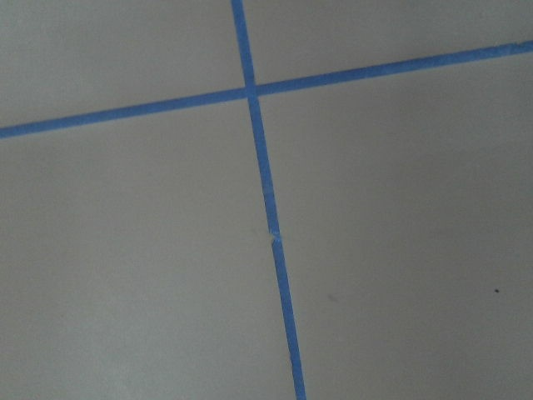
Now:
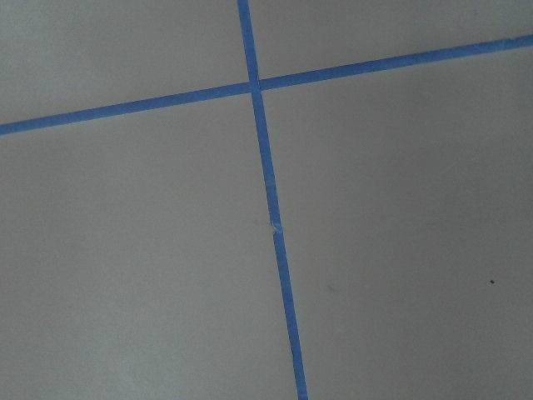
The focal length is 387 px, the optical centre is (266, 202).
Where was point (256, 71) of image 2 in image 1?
[253, 76]
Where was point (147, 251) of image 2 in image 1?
[142, 261]
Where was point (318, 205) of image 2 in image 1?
[317, 214]
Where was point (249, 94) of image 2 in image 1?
[245, 100]
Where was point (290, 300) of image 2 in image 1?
[288, 309]
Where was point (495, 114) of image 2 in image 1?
[498, 121]
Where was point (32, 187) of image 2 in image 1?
[21, 195]
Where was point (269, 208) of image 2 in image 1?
[266, 217]
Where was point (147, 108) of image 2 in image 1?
[140, 114]
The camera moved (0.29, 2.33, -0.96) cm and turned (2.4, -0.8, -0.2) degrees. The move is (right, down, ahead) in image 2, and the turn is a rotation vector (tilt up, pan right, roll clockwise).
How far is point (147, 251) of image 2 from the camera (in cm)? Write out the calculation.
Same point in image 1: (142, 261)
Lens distortion: small
Without the rotation = (142, 261) rotated by (-2.4, 0.8, 0.2) degrees = (147, 277)
Parallax in y = 277 − 251 = 26 px
Pixels from centre = 277 − 202 = 75 px
Depth = (focal length × move down − pixels from centre × move ahead) / parallax = (387 × 2.33 − 75 × (-0.96)) / 26 = (901.71 − (-72)) / 26 = 973.71 / 26 = 37.5 cm
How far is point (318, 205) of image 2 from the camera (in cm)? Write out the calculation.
Same point in image 1: (317, 214)
Lens distortion: small
Without the rotation = (317, 214) rotated by (-2.4, 0.8, 0.2) degrees = (323, 230)
Parallax in y = 230 − 205 = 25 px
Pixels from centre = 230 − 202 = 28 px
Depth = (focal length × move down − pixels from centre × move ahead) / parallax = (387 × 2.33 − 28 × (-0.96)) / 25 = (901.71 − (-26.88)) / 25 = 928.59 / 25 = 37.1 cm
